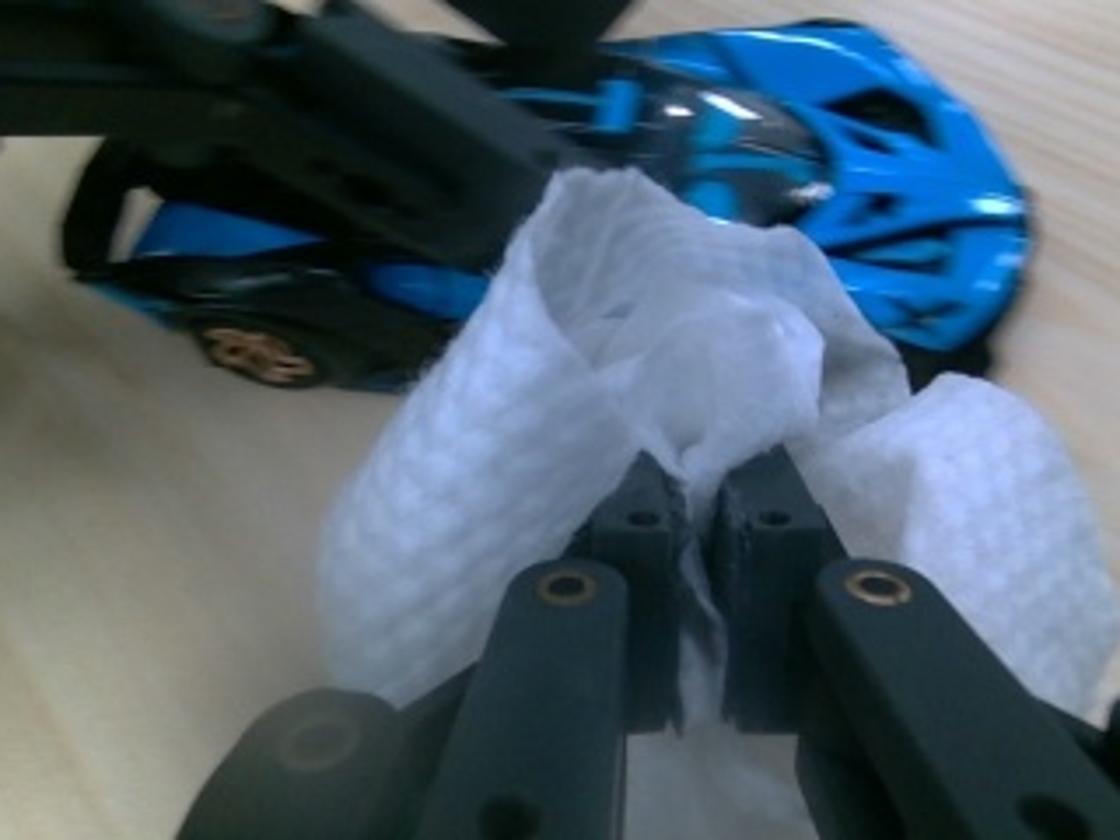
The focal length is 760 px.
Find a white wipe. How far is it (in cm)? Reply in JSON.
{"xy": [666, 337], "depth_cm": 7.8}
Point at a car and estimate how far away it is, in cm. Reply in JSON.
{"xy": [785, 120], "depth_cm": 12.0}
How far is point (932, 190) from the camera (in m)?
0.112
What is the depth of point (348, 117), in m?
0.082
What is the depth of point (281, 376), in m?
0.133
